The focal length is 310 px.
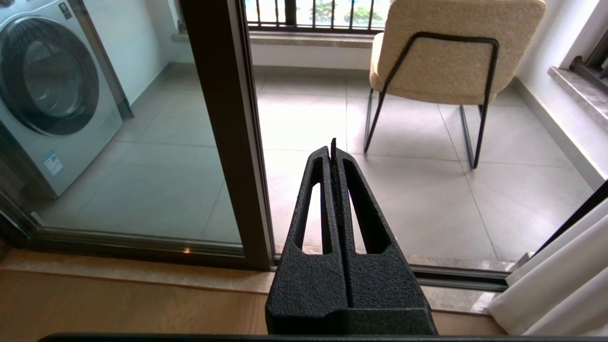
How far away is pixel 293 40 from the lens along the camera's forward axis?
2.158 metres

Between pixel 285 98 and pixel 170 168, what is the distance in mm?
1366

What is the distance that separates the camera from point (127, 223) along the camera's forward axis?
1.103 meters

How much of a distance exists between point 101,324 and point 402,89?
59.54 inches

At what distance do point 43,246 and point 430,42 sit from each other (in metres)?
1.713

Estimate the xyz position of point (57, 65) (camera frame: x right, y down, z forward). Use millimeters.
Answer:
(-535, -247, 662)

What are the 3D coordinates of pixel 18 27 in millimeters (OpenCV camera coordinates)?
(-565, -301, 607)

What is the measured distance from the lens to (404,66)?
53.23 inches

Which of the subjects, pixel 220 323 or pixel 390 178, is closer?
pixel 220 323

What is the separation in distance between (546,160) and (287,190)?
142.6cm

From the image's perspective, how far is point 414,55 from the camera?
1296mm

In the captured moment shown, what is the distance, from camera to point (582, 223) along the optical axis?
2.552ft

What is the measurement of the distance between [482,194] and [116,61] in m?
1.556

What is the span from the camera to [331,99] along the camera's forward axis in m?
2.114

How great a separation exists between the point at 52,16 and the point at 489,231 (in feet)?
5.219

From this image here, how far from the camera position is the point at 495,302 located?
1006 mm

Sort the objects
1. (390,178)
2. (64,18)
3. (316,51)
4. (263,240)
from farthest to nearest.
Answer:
(316,51) → (390,178) → (263,240) → (64,18)

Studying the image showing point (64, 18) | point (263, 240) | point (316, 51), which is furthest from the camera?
point (316, 51)

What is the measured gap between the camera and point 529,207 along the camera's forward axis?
1445 millimetres

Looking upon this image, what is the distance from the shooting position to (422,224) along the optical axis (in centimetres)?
137.6

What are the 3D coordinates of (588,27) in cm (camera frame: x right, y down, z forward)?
(152.8, -82.2, 166.2)

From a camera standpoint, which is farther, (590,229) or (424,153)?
(424,153)

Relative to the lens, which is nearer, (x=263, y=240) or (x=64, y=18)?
(x=64, y=18)
